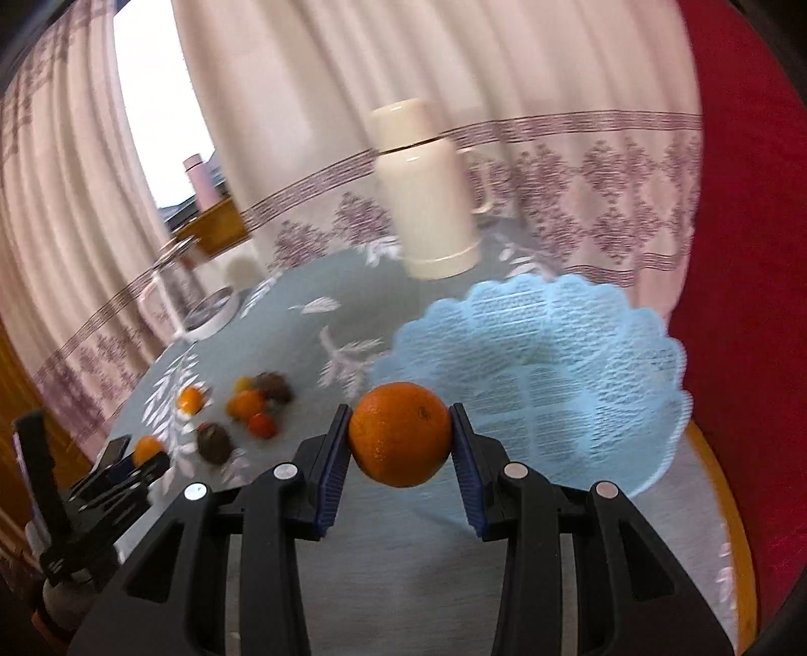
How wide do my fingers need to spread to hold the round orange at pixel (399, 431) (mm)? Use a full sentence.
In reality, the round orange at pixel (399, 431) is 37 mm wide.
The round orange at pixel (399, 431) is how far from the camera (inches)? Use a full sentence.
The range from the camera to the round orange at pixel (399, 431) is 4 in.
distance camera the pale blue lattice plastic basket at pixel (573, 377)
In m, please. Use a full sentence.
The pale blue lattice plastic basket at pixel (573, 377) appears at a camera distance of 0.22 m.
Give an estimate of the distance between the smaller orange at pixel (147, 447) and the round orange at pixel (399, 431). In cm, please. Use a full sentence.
The segment joining the smaller orange at pixel (147, 447) and the round orange at pixel (399, 431) has a length of 26 cm.
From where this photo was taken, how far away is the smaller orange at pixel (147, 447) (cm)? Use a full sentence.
The depth of the smaller orange at pixel (147, 447) is 20 cm.
